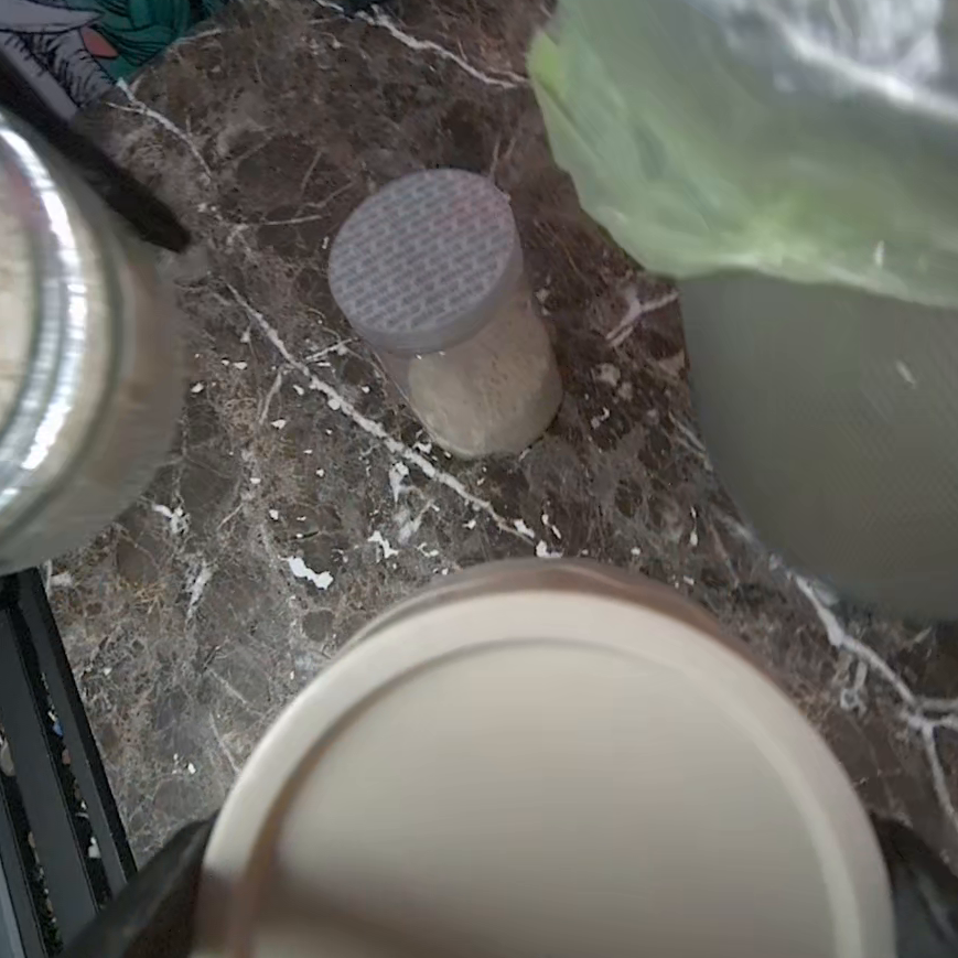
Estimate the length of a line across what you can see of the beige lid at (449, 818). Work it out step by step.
True size ≈ 7.0 cm
Endpoints: (217, 818), (868, 818)
Size in pixels = 868 - 217 = 651 px
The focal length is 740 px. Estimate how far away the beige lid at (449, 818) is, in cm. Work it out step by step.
Distance from the camera = focal length · true size / size in pixels = 740 · 7.0 / 651 = 8.0 cm
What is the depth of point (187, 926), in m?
0.078
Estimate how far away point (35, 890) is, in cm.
37.1
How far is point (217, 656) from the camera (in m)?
0.398
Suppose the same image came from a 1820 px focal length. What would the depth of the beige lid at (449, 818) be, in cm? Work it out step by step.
Distance from the camera = focal length · true size / size in pixels = 1820 · 7.0 / 651 = 19.6 cm
